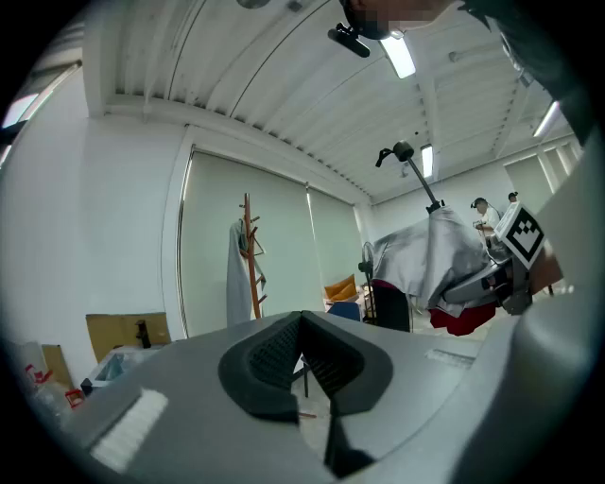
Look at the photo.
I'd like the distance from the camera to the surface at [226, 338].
6.5 centimeters or so.
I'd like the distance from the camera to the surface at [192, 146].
105.8 centimeters or so.
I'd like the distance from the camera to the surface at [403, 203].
293.3 centimeters or so.
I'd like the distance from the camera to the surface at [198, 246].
106.0 centimeters or so.
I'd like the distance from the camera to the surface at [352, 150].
198.7 centimeters or so.
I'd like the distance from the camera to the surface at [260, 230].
149.1 centimeters or so.
